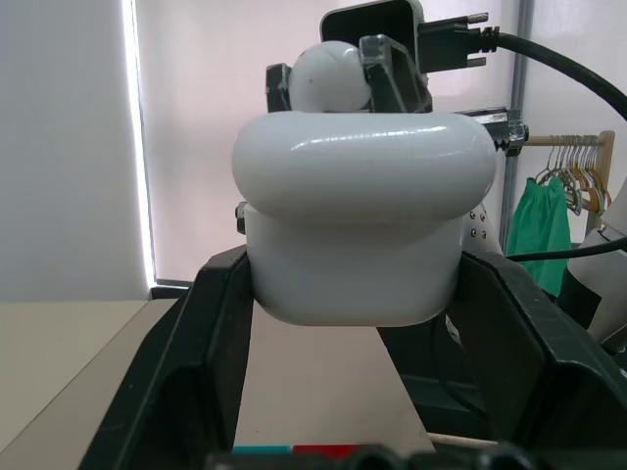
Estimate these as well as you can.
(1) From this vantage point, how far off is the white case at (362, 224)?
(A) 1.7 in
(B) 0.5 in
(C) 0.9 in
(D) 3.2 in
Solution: (D)
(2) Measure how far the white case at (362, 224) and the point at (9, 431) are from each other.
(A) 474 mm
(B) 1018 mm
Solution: (A)
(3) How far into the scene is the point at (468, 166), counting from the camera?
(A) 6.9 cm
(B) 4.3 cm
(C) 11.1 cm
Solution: (A)
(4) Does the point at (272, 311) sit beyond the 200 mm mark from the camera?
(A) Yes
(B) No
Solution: (B)
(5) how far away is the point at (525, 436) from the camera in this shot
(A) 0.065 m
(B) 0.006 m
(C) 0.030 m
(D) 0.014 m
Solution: (A)
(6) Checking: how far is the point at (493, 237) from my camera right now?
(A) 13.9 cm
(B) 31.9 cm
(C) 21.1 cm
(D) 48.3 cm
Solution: (B)
